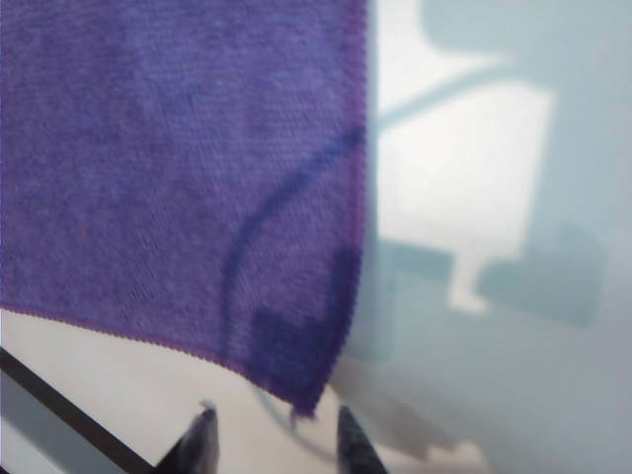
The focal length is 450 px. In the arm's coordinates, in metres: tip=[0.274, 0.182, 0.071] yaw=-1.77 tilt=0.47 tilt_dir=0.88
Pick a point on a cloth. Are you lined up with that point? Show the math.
Cloth: at (183, 137)
Where the gripper would land: (337, 339)
Error right in the picture ≈ -0.046 m
Error up in the picture ≈ 0.052 m
Picture right, in the arm's axes = (cos(yaw), sin(yaw)) = (cos(-1.77), sin(-1.77)) = (-0.198, -0.980)
Picture up, in the arm's axes = (-sin(yaw), cos(yaw)) = (0.980, -0.198)
Move = error right × picture right + error up × picture up = -0.046 × (-0.198, -0.980) + 0.052 × (0.980, -0.198) = (0.060, 0.035) m
Goal = tip + move = (0.274, 0.182) + (0.060, 0.035) = (0.334, 0.217) m
Distance to move = √(0.060² + 0.035²) = 0.069 m
Lined up (within 0.02 m)? 0.069 ≥ 0.02, so no
